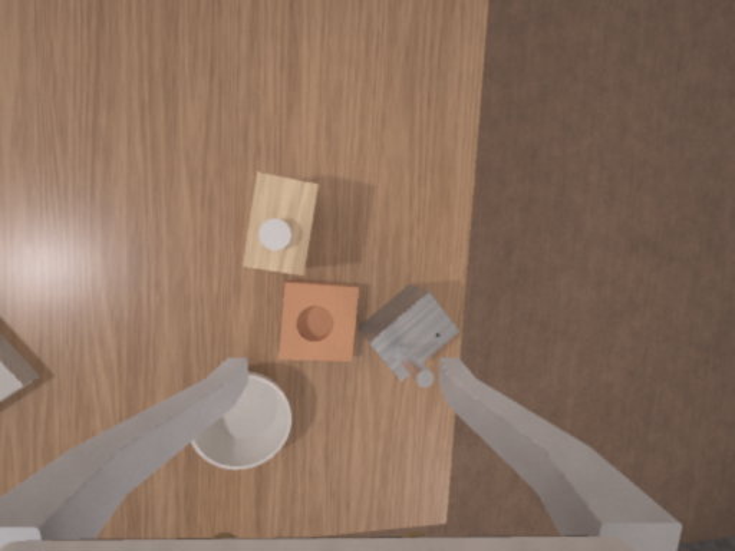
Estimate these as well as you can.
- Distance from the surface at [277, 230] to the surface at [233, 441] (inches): 9
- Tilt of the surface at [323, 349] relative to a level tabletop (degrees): 1
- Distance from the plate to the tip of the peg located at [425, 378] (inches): 3
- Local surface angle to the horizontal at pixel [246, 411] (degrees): 0
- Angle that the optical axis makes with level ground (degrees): 77
